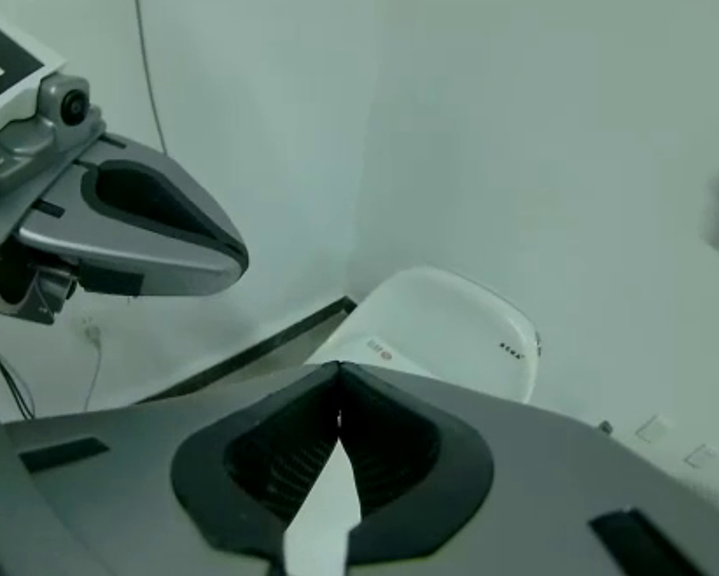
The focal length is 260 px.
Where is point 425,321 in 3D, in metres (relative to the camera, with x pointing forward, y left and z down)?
(0.568, -0.143, 0.073)

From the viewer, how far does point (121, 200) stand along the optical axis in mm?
108

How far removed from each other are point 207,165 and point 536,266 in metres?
0.85

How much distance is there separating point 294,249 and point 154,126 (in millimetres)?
520

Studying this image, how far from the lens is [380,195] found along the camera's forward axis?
856 millimetres

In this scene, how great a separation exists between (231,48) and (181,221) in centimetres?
50.4

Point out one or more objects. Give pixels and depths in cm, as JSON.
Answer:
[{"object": "toilet", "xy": [452, 319], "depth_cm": 54.1}]

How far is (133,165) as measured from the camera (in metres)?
0.10

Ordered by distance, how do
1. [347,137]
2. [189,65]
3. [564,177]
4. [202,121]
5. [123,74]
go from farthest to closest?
[347,137], [564,177], [202,121], [189,65], [123,74]

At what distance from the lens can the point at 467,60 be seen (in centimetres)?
50.2

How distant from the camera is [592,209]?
49.4 centimetres

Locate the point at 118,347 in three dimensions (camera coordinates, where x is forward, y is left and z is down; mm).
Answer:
(526, 599, 176)

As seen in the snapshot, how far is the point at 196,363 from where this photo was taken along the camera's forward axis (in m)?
0.76

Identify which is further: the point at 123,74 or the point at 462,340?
the point at 462,340

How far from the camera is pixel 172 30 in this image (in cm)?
25.7

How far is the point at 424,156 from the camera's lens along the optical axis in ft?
2.32

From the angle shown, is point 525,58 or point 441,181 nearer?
point 525,58

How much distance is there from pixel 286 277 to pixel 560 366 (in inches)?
35.75
